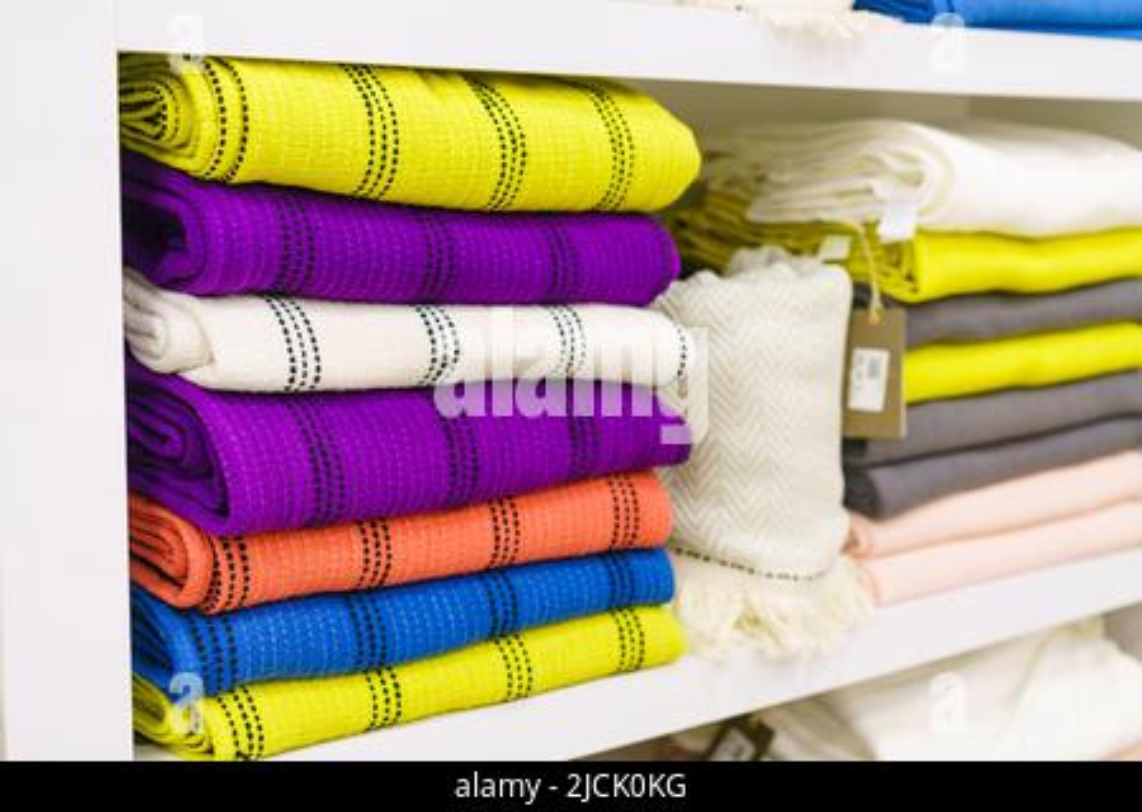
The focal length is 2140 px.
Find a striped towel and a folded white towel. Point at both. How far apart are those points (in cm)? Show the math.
Striped towel: at (409, 133), depth ≈ 123.3 cm
Folded white towel: at (394, 343), depth ≈ 125.8 cm
Gap in the image plane ≈ 12.1 cm
Depth gap = 125.8 - 123.3 = 2.5 cm
Straight-line distance = √(gap in the image plane² + depth gap²) = √(12.1² + 2.5²) = 12.4 cm
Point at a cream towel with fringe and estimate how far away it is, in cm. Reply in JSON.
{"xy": [762, 455], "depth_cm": 147.5}
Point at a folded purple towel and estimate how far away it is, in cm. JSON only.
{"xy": [376, 450], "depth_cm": 125.6}
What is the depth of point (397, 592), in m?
1.30
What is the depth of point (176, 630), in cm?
123.2
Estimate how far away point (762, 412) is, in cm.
146.7
